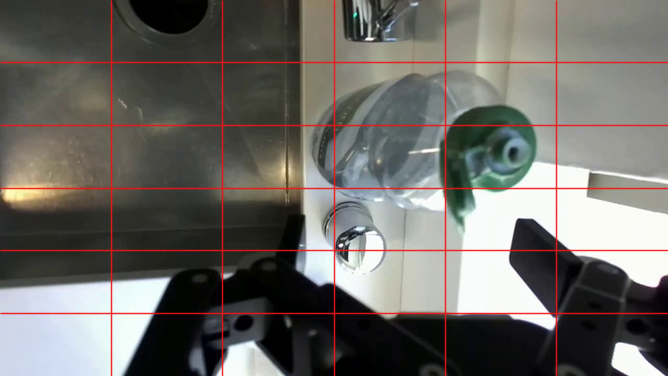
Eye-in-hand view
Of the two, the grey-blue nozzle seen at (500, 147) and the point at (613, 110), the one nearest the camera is the grey-blue nozzle seen at (500, 147).
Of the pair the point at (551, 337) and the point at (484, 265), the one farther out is the point at (484, 265).
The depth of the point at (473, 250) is 26.3cm.
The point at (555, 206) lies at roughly 27.2cm from the camera.
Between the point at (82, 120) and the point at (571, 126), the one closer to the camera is the point at (571, 126).
